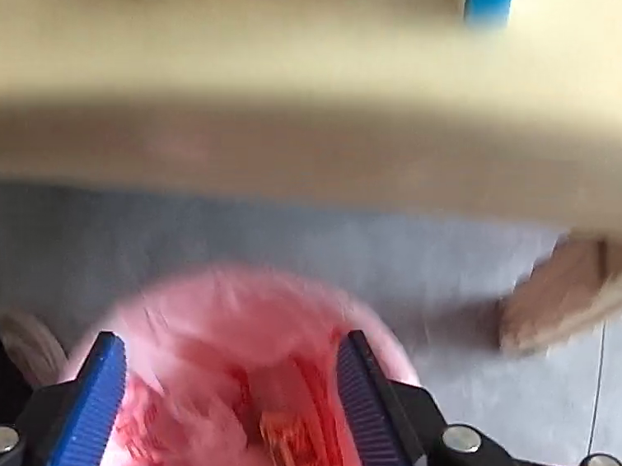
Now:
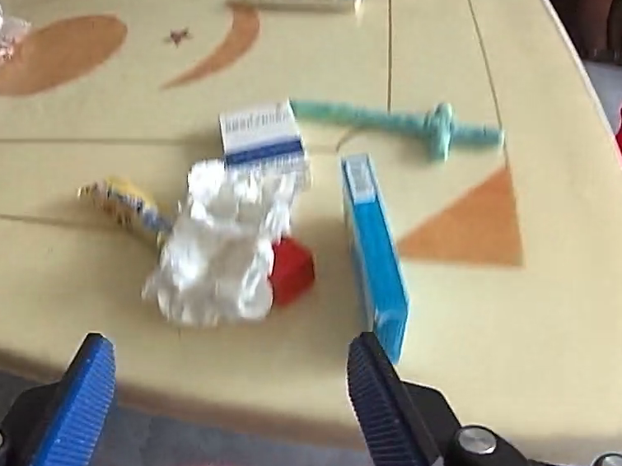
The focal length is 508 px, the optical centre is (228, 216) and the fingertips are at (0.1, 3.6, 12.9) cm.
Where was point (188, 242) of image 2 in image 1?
out of view
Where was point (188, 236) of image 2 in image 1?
out of view
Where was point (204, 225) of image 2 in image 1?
out of view
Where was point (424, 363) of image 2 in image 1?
[539, 28]
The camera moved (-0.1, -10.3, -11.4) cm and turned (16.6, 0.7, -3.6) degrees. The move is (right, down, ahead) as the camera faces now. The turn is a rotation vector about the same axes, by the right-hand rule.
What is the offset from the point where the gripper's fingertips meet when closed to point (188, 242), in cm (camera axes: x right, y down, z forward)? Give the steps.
In image 1: out of view, so can't triangulate
Estimated depth ≈ 30.6 cm
Right of the camera = (x - centre x) · depth / focal length = (188 - 228) · 30.6 / 508 = -2.4 cm
Down from the camera = (y - centre y) · depth / focal length = (242 - 216) · 30.6 / 508 = 1.6 cm
Offset = (right, down, depth) - fingertips = (-2.4, 1.6, 30.6) - (0.1, 3.6, 12.9) = (-2.5, -2.0, 17.7) cm
If I closed now, would that point be between the fingertips? no
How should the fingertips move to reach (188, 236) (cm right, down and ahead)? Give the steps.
In image 1: out of view, so can't triangulate
Estimated depth ≈ 30.6 cm
Right of the camera = (x - centre x) · depth / focal length = (188 - 228) · 30.6 / 508 = -2.4 cm
Down from the camera = (y - centre y) · depth / focal length = (236 - 216) · 30.6 / 508 = 1.2 cm
Offset = (right, down, depth) - fingertips = (-2.4, 1.2, 30.6) - (0.1, 3.6, 12.9) = (-2.5, -2.4, 17.7) cm
If I closed now, would that point be between the fingertips? no
